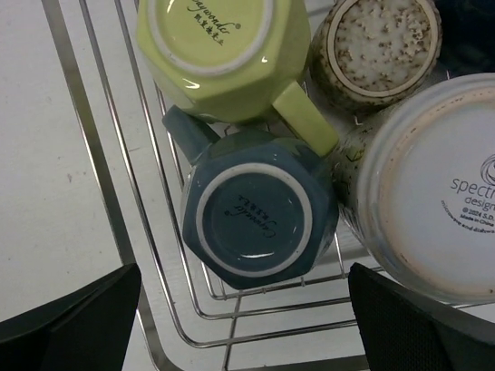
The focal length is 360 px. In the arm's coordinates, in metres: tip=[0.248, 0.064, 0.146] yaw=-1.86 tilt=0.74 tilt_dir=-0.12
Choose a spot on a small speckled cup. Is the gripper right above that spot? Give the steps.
Small speckled cup: at (374, 47)
Where the gripper would land: (242, 266)
Error right in the image ≈ 0.062 m
Error up in the image ≈ 0.106 m
Image right, in the arm's axes = (cos(yaw), sin(yaw)) = (cos(-1.86), sin(-1.86)) = (-0.285, -0.958)
Image up, in the arm's axes = (-sin(yaw), cos(yaw)) = (0.958, -0.285)
Move = error right × image right + error up × image up = 0.062 × (-0.285, -0.958) + 0.106 × (0.958, -0.285) = (0.084, -0.090) m
Target = tip + move = (0.248, 0.064) + (0.084, -0.090) = (0.332, -0.026) m
Length of the move = √(0.084² + (-0.090)²) = 0.123 m
Lined up (within 0.02 m)? 0.123 ≥ 0.02, so no
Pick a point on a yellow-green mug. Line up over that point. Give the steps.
Yellow-green mug: at (227, 59)
Where the gripper would land: (242, 266)
Error right in the image ≈ -0.005 m
Error up in the image ≈ 0.081 m
Image right, in the arm's axes = (cos(yaw), sin(yaw)) = (cos(-1.86), sin(-1.86)) = (-0.285, -0.958)
Image up, in the arm's axes = (-sin(yaw), cos(yaw)) = (0.958, -0.285)
Move = error right × image right + error up × image up = -0.005 × (-0.285, -0.958) + 0.081 × (0.958, -0.285) = (0.079, -0.018) m
Target = tip + move = (0.248, 0.064) + (0.079, -0.018) = (0.327, 0.046) m
Length of the move = √(0.079² + (-0.018)²) = 0.081 m
Lined up to begin with (within 0.02 m)? 0.081 ≥ 0.02, so no
